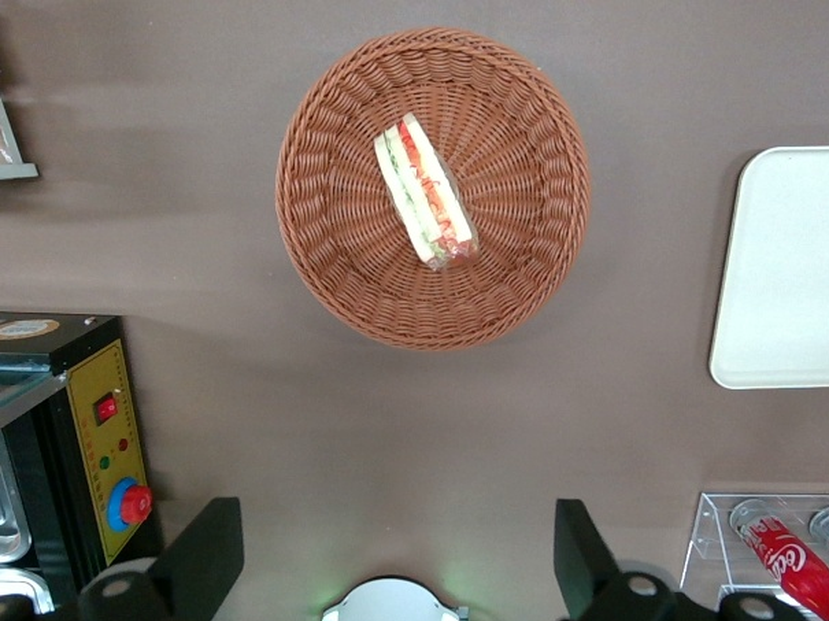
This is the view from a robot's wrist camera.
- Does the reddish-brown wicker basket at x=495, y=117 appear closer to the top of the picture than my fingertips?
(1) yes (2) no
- (1)
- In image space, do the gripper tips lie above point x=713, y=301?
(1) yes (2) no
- (2)
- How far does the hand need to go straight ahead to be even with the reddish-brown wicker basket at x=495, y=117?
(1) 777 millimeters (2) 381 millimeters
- (2)
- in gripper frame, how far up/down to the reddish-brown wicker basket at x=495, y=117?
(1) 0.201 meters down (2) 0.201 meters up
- (2)
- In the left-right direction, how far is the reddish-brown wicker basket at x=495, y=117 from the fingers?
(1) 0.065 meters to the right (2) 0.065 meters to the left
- (1)
